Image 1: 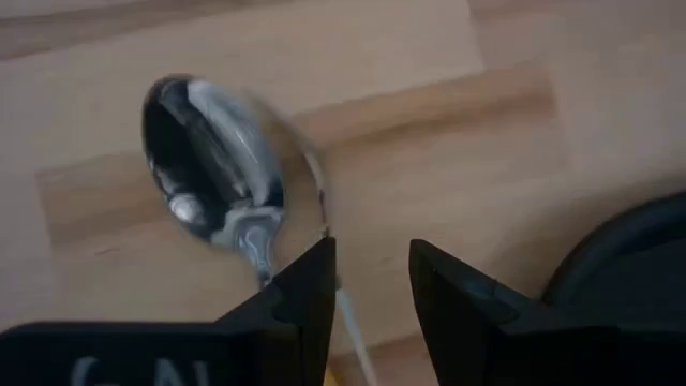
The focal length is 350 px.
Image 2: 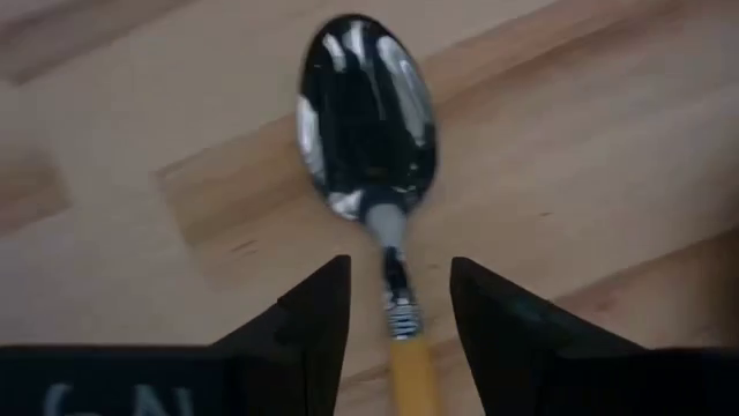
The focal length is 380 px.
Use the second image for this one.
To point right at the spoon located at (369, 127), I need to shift one centimetre to the left and four centimetres up.
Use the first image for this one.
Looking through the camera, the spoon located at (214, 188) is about twelve centimetres away.
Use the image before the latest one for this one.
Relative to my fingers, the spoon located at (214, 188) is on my left.
